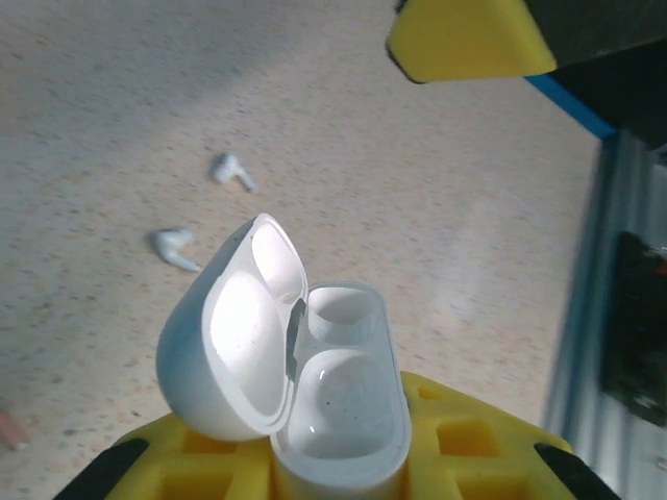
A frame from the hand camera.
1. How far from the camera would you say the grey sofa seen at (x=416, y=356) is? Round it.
not in view
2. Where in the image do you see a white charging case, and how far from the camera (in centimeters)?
(x=339, y=407), 7 centimetres
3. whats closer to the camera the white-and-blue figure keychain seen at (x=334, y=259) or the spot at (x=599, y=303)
not in view
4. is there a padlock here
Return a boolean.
false
